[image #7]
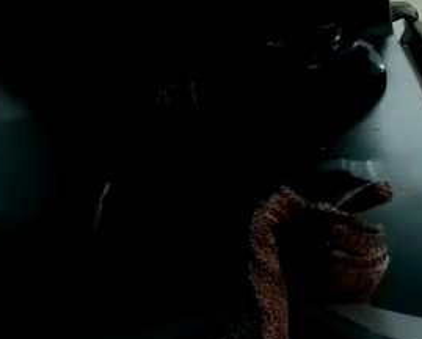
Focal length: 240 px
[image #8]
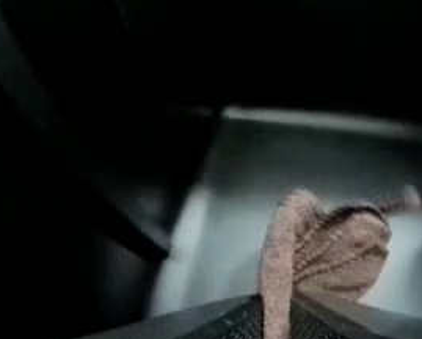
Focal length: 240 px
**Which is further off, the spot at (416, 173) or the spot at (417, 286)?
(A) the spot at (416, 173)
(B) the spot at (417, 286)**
(A) the spot at (416, 173)

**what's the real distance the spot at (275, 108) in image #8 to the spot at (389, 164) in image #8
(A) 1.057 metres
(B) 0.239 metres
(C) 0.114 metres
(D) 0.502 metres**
(C) 0.114 metres

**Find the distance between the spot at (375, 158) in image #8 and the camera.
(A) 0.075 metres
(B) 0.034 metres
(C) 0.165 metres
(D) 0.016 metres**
(C) 0.165 metres

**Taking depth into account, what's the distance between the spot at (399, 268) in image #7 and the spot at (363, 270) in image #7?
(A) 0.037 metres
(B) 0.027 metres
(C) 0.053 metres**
(B) 0.027 metres

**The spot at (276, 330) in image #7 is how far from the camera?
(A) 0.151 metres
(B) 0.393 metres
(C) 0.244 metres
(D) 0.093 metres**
(D) 0.093 metres

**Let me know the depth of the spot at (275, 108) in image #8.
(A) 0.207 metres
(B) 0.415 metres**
(A) 0.207 metres

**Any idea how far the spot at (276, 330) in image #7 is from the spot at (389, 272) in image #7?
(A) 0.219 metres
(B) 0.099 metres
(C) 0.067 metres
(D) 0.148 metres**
(C) 0.067 metres

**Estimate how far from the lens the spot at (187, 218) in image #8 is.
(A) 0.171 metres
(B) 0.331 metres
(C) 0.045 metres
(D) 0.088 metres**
(A) 0.171 metres

